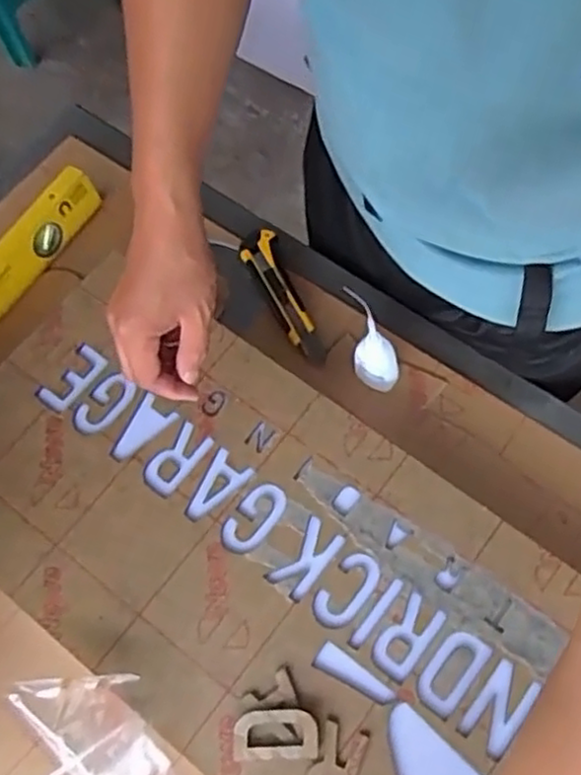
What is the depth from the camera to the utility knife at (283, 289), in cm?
71.4
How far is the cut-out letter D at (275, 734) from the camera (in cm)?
53.6
